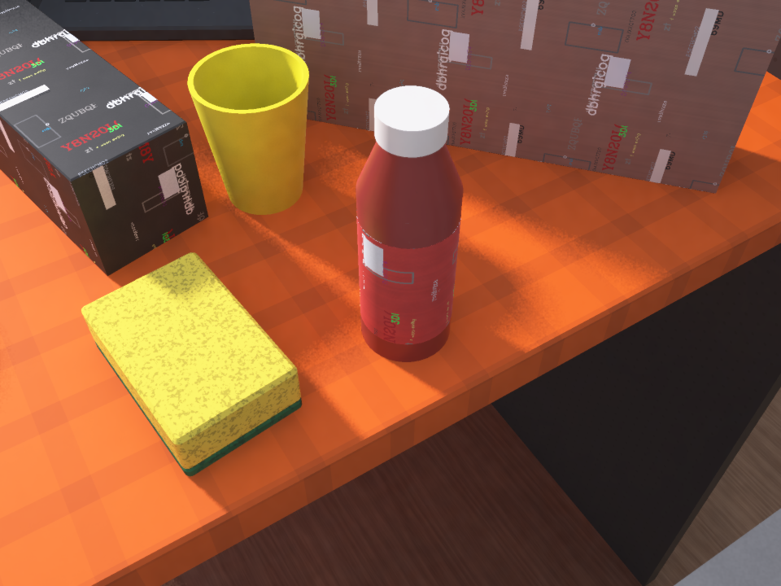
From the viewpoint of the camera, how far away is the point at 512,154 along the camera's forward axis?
0.51m

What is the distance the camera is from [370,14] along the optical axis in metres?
0.47

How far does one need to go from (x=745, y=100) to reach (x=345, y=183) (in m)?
0.23

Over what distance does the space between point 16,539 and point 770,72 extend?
22.10 inches

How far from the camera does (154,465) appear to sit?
370 mm

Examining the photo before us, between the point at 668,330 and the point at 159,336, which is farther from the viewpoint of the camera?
the point at 668,330

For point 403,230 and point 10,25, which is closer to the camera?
point 403,230

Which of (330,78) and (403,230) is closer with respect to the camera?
(403,230)

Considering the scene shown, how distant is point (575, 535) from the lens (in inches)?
43.49

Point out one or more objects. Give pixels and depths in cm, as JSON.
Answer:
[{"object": "cup", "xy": [259, 136], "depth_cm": 42.7}, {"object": "bottle", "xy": [408, 226], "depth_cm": 33.7}]

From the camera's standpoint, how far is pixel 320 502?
3.724 feet

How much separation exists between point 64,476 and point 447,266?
7.88 inches

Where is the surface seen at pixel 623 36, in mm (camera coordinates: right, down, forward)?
(127, -140, 435)

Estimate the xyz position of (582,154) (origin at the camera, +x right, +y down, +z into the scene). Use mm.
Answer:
(120, -87, 499)

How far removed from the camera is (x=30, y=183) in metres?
0.46

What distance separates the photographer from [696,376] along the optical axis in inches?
31.03

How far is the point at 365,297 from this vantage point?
38.9 cm

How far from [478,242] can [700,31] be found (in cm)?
16.2
